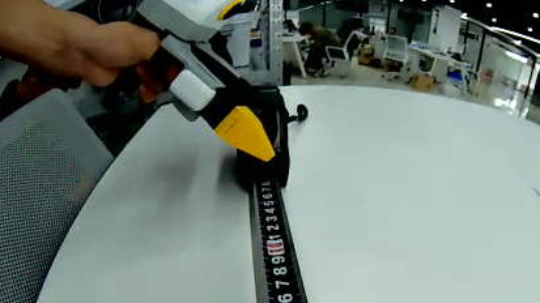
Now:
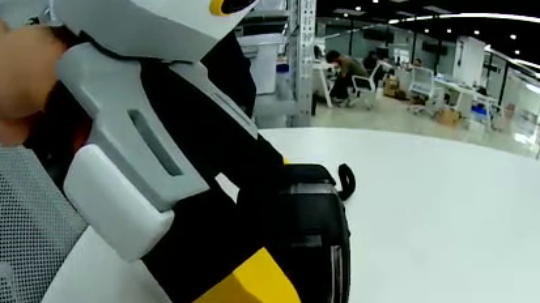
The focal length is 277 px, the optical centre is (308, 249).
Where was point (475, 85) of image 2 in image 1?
[449, 51]
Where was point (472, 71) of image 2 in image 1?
[449, 38]
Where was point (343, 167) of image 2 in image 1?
[301, 106]
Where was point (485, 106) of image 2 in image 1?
[461, 71]
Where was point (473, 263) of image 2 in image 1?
[388, 150]
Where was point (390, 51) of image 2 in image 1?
[365, 21]
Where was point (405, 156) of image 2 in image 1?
[352, 99]
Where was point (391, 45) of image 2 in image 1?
[366, 14]
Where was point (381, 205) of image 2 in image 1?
[324, 124]
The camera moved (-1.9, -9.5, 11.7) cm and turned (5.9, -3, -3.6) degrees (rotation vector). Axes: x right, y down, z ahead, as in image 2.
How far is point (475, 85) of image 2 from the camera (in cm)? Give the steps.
Match in image 1: (449, 51)
Lens distortion: too large to triangulate
Depth ≈ 393.9 cm
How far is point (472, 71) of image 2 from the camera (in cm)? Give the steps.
Match in image 1: (449, 38)
Lens distortion: too large to triangulate
Depth ≈ 395.9 cm
